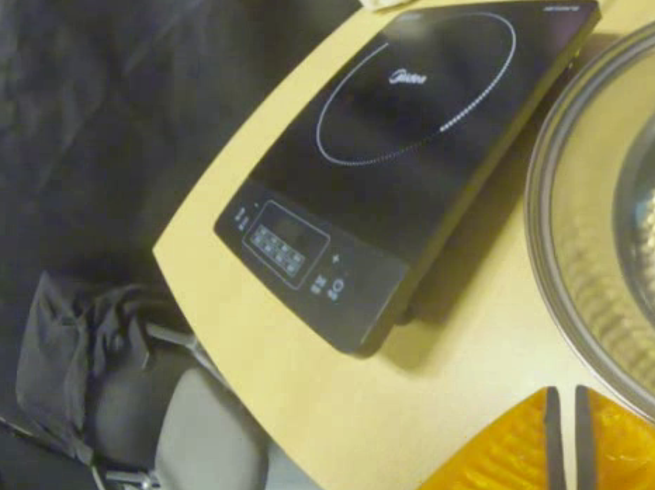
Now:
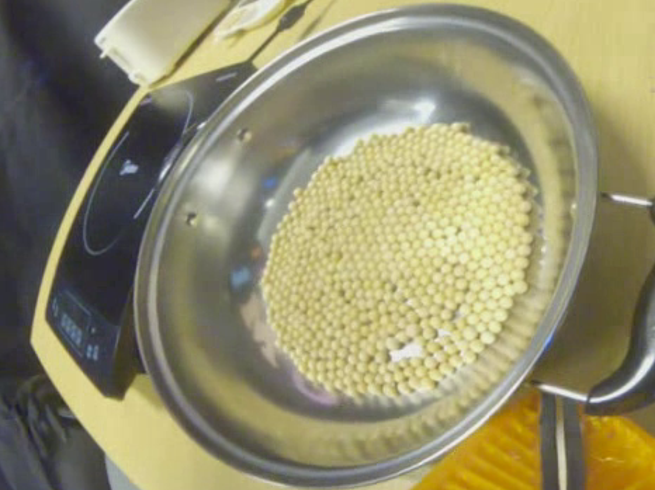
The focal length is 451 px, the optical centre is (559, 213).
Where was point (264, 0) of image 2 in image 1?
out of view
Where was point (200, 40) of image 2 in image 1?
out of view
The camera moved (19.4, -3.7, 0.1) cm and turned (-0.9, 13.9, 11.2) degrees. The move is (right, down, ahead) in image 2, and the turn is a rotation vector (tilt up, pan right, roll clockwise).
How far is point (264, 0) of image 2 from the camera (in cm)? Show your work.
Match in image 1: out of view, so can't triangulate
Estimated depth: about 47.3 cm
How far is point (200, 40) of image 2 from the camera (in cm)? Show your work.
Match in image 1: out of view, so can't triangulate
Estimated depth: about 52.0 cm
